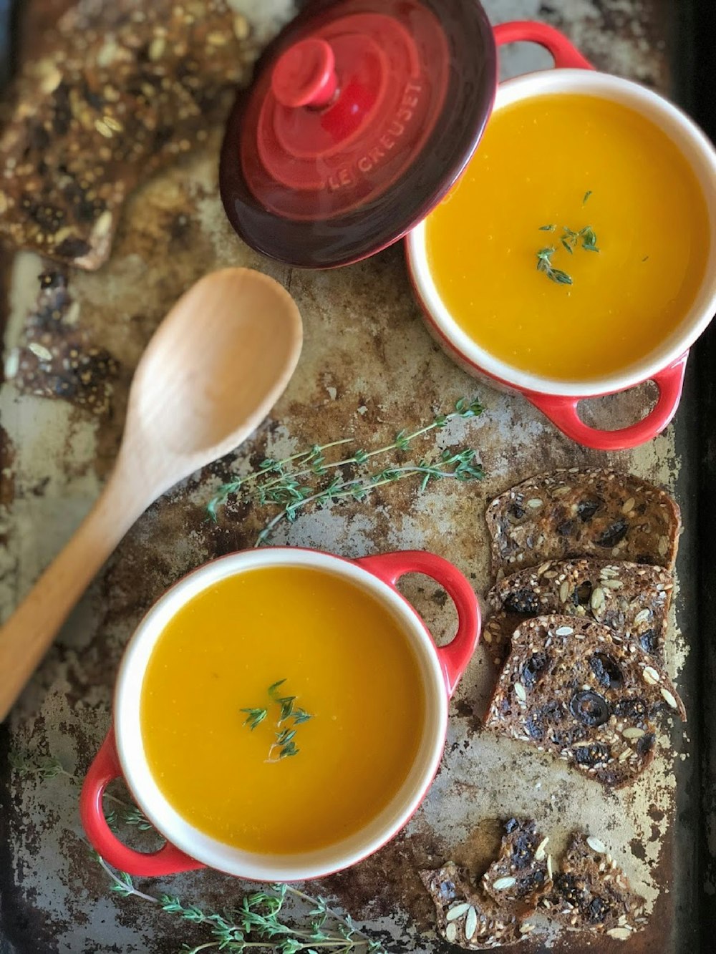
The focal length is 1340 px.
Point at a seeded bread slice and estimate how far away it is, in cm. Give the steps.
Location: (583, 698)
Endpoints: (508, 658), (655, 738)
Size in the image = sqrt((655 - 508)**2 + (738 - 658)**2) = 167 px
Actual size ~ 5.3 cm
Depth = focal length * actual size / size in the image = 1340 * 5.3 / 167 = 42.5 cm
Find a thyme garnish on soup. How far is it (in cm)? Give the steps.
Location: (568, 246)
Endpoints: (546, 275), (591, 192)
Size in the image = sqrt((591 - 546)**2 + (275 - 192)**2) = 94 px
Actual size ~ 2.7 cm
Depth = focal length * actual size / size in the image = 1340 * 2.7 / 94 = 38.5 cm
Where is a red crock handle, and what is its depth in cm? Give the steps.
Location: (626, 434)
Endpoints: (553, 423), (679, 400)
Size in the image = sqrt((679 - 553)**2 + (423 - 400)**2) = 128 px
Actual size ~ 3.8 cm
Depth = focal length * actual size / size in the image = 1340 * 3.8 / 128 = 39.8 cm
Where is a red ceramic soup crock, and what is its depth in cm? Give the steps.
Location: (344, 847)
Endpoints: (92, 844), (472, 590)
Size in the image = sqrt((472 - 92)**2 + (844 - 590)**2) = 457 px
Actual size ~ 13.2 cm
Depth = focal length * actual size / size in the image = 1340 * 13.2 / 457 = 38.7 cm
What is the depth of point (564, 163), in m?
0.39
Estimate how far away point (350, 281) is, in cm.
42.2
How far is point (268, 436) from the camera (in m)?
0.42
